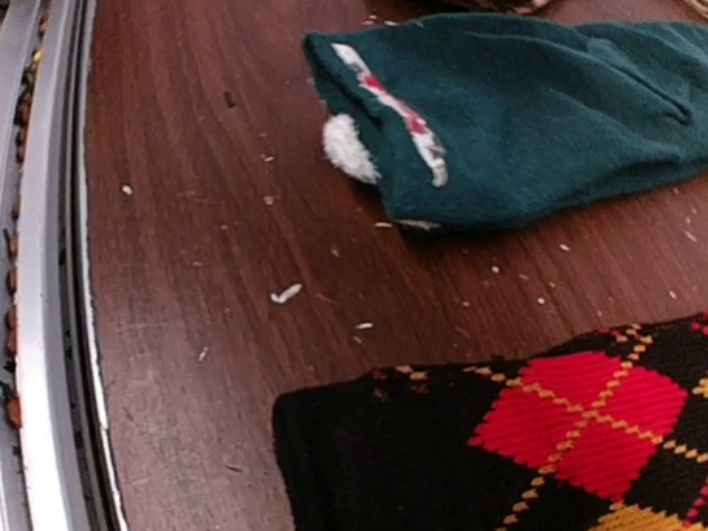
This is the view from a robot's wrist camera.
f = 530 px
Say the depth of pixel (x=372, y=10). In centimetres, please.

approx. 21 cm

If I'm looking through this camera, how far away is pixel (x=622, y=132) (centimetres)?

approx. 14 cm

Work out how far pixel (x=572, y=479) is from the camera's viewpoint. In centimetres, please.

approx. 9 cm

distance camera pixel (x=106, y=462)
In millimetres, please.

approx. 109 mm

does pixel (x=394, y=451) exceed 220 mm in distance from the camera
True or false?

false

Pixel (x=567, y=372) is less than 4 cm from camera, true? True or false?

false

